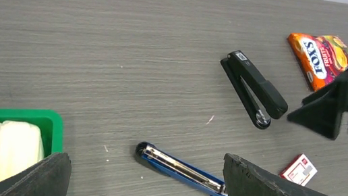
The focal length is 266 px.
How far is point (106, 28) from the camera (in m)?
0.463
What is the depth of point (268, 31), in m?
0.583
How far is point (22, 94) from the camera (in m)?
0.380
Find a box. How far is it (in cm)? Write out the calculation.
Position in the image: (300, 170)
Opposite edges: (290, 162), (308, 181)
Apparent span = √((308 - 290)² + (181 - 162)²) = 26 px
Actual span ≈ 4.4 cm
Depth = focal length · actual span / apparent span = 266 · 4.4 / 26 = 45.0 cm
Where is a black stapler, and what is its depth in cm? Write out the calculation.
Position in the image: (252, 88)
Opposite edges: (227, 56), (274, 118)
Apparent span = √((274 - 227)² + (118 - 56)²) = 78 px
Actual span ≈ 14.2 cm
Depth = focal length · actual span / apparent span = 266 · 14.2 / 78 = 48.4 cm
